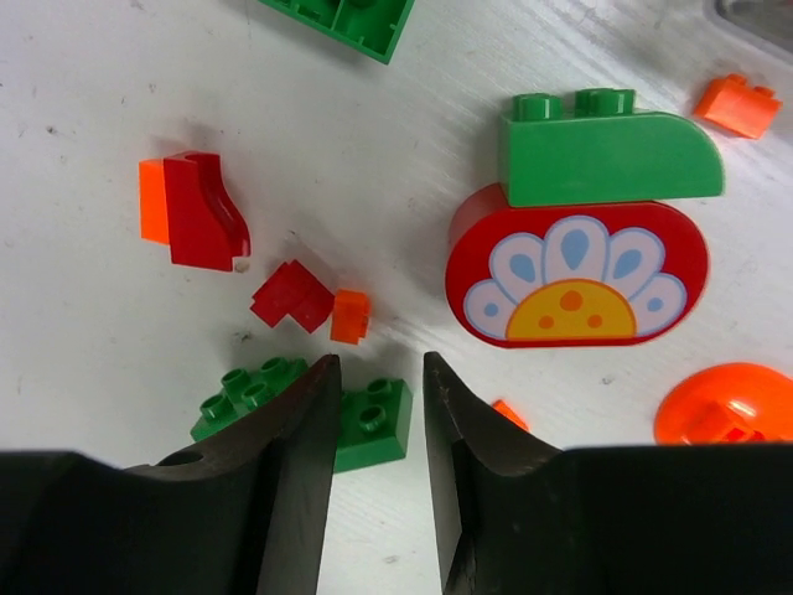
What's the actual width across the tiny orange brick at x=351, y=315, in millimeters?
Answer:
Best guess: 12 millimeters.
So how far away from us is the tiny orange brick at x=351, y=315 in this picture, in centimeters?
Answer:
It's 15.8 centimeters away.
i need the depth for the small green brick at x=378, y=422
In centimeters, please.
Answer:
15.2 centimeters from the camera.
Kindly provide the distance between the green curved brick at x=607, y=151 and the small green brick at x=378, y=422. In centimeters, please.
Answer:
About 9.9 centimeters, straight-line.
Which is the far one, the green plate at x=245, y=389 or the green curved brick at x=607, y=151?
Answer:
The green plate is deeper.
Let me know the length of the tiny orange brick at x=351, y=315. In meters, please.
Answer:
I make the tiny orange brick at x=351, y=315 about 0.017 meters.
